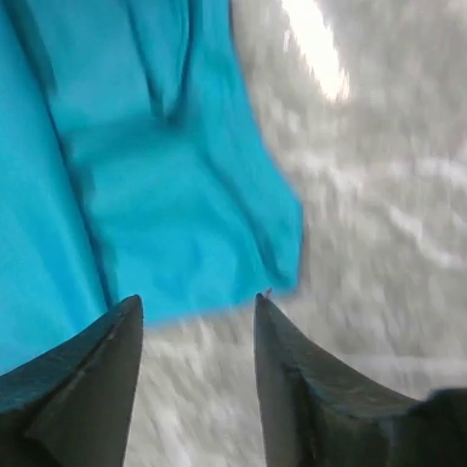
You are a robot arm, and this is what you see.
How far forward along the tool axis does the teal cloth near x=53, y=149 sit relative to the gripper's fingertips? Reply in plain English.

The teal cloth near x=53, y=149 is 127mm ahead.

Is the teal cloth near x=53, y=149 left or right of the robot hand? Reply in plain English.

Left for the teal cloth near x=53, y=149.

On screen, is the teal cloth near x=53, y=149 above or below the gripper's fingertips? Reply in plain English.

In the shot, the teal cloth near x=53, y=149 is above the gripper's fingertips.

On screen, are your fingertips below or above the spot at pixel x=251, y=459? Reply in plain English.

The fingertips appear above the spot at pixel x=251, y=459 in the photo.

